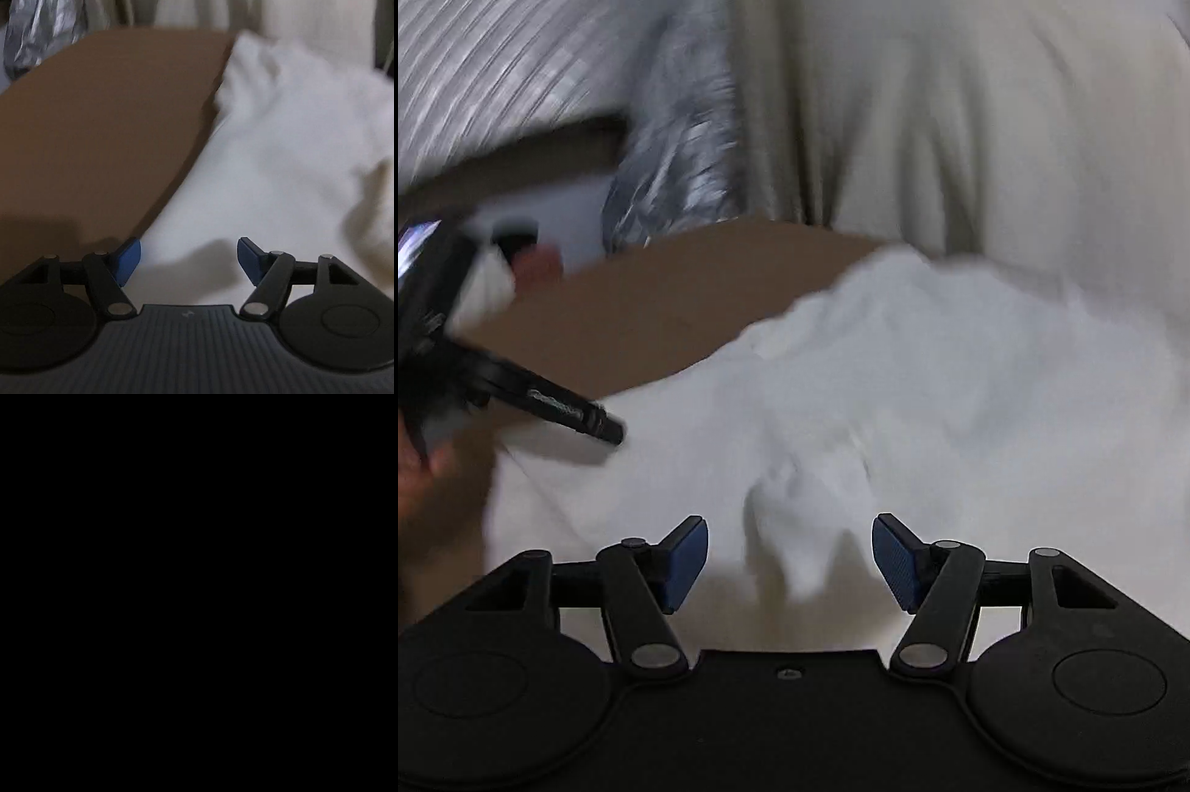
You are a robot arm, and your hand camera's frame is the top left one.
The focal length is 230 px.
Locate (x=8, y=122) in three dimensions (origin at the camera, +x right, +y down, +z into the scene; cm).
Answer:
(-35.0, -13.9, 30.7)

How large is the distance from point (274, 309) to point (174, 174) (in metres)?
0.212

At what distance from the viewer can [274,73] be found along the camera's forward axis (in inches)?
13.37

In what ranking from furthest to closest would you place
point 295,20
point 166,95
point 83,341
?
point 295,20 → point 166,95 → point 83,341

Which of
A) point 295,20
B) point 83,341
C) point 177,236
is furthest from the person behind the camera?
point 295,20

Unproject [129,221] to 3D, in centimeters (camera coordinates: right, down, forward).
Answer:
(-6.9, 2.6, 22.9)

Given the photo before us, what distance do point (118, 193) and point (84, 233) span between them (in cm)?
5.8

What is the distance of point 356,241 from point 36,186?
1.244 feet

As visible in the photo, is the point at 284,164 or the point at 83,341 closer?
the point at 83,341

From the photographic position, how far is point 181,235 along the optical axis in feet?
0.674

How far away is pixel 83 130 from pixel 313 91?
0.371 m

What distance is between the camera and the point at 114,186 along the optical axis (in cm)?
24.9

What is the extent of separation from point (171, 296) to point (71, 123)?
0.286 metres

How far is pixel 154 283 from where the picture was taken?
0.607ft

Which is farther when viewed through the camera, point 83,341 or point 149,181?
point 149,181

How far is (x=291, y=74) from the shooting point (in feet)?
1.122

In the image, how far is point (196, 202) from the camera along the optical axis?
22.2 centimetres

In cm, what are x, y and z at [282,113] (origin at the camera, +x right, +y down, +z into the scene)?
(12.1, -11.6, 29.3)

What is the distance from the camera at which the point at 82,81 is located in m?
0.363

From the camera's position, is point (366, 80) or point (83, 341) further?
point (366, 80)

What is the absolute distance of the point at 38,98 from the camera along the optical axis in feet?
1.110

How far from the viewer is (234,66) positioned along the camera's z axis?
0.346 metres

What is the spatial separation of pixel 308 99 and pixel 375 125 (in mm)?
137
